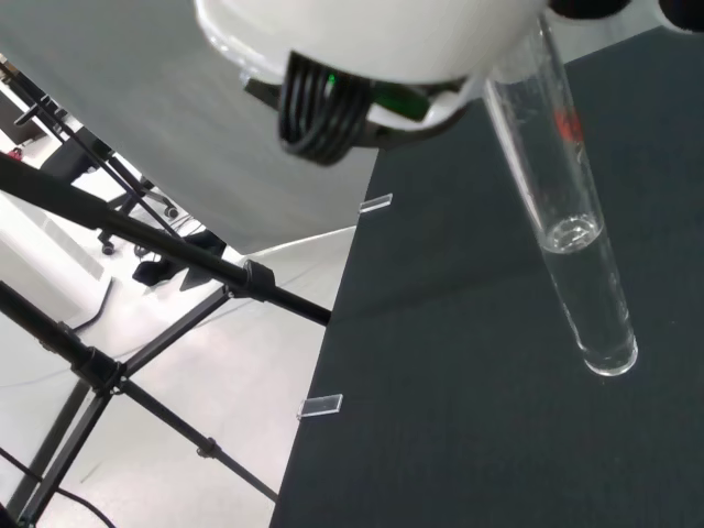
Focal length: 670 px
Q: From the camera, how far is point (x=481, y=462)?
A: 0.491 meters
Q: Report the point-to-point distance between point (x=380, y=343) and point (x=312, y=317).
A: 0.124 meters
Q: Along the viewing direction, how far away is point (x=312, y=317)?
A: 0.737 meters
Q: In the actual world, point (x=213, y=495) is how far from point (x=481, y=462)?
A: 1.409 meters
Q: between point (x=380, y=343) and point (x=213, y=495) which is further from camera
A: Point (x=213, y=495)
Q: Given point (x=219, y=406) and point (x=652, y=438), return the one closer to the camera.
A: Point (x=652, y=438)
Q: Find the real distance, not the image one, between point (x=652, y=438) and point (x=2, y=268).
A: 2.723 meters
